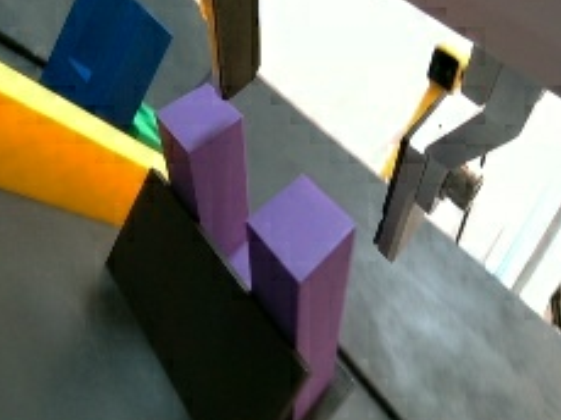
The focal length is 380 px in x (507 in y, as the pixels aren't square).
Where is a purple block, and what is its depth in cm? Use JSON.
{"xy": [301, 242], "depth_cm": 13.9}
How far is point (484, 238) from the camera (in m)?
0.517
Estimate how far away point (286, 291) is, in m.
0.141
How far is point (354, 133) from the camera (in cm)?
65.5
